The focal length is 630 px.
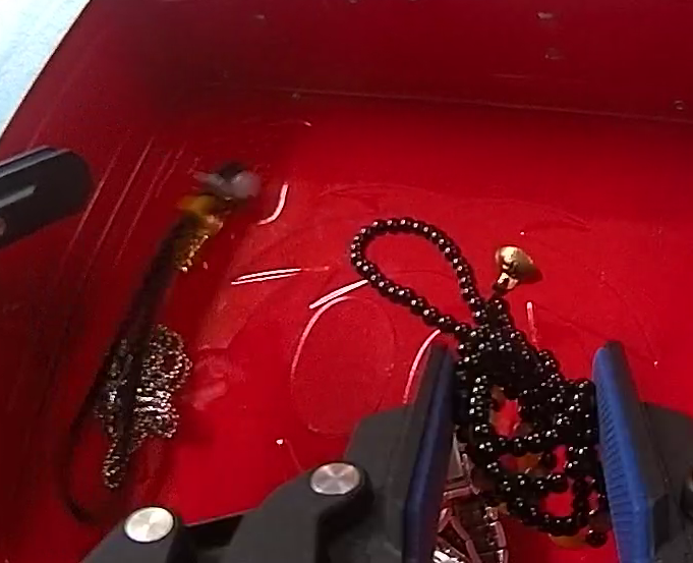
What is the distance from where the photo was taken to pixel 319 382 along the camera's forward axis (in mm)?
190

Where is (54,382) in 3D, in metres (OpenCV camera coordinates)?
(-0.121, 0.043, 0.234)

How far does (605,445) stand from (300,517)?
1.96 inches

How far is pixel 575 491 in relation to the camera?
0.10 meters

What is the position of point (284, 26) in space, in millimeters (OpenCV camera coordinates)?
(-25, -85, 203)

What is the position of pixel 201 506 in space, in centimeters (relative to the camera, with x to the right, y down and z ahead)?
(-4.9, 7.1, 18.9)

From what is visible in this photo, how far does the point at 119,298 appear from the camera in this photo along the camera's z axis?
23.5 centimetres

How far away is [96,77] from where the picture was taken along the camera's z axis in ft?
0.76

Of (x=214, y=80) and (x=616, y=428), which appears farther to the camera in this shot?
(x=214, y=80)

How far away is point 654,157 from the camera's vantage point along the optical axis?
0.567ft

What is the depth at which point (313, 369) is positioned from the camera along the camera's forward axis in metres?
0.19

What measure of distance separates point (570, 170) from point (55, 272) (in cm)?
19.8

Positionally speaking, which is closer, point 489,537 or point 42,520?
point 489,537

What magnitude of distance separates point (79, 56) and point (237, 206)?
0.09 meters

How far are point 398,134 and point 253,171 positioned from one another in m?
0.06

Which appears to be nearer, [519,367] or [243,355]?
[519,367]

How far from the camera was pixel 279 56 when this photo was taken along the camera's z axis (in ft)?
0.71

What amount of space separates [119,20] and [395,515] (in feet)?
0.72

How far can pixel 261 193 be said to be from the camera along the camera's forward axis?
0.748ft

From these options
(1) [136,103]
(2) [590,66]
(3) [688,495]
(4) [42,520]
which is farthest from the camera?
(1) [136,103]

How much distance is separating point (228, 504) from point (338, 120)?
13.9 cm

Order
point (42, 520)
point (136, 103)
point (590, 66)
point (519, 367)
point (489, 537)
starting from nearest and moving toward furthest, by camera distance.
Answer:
point (519, 367) < point (489, 537) < point (590, 66) < point (42, 520) < point (136, 103)

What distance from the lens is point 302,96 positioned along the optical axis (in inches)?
9.09
